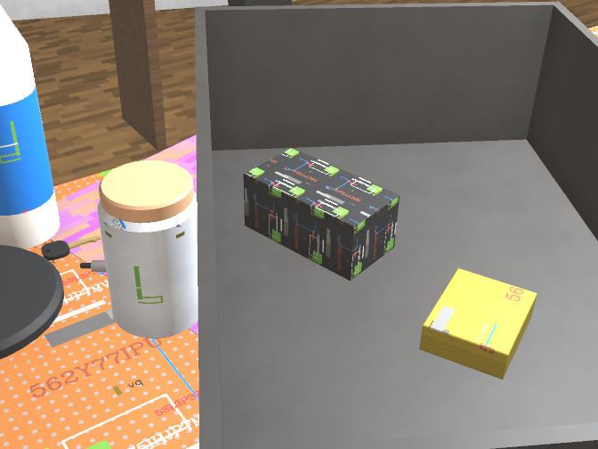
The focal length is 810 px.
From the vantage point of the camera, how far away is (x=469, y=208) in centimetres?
85.1

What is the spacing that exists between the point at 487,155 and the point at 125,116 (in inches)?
73.24

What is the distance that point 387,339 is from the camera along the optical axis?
68.3 centimetres

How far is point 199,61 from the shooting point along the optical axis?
738 millimetres

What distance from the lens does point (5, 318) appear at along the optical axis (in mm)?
676

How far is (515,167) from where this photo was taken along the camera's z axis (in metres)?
0.925

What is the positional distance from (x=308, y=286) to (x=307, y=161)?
0.440 ft

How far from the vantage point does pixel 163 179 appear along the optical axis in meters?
0.640

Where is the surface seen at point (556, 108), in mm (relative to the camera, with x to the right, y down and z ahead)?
(284, -128, 889)

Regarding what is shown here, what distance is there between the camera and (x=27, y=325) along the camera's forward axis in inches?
26.33

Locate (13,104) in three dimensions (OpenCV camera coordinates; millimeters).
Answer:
(-247, -104, 707)

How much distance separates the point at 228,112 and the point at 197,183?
0.365 meters

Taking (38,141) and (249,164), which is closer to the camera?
(38,141)

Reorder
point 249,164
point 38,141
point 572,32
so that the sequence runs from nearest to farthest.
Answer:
point 38,141 → point 572,32 → point 249,164

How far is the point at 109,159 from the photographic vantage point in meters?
2.440

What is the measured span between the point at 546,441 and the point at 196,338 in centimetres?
36.6

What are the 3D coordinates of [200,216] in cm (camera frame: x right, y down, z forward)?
(-6.4, -0.6, 53.3)

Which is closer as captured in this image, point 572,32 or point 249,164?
point 572,32

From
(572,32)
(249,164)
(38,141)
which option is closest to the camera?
(38,141)

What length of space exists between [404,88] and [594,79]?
0.702ft

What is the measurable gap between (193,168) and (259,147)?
0.275 feet

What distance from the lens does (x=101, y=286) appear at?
0.741 meters
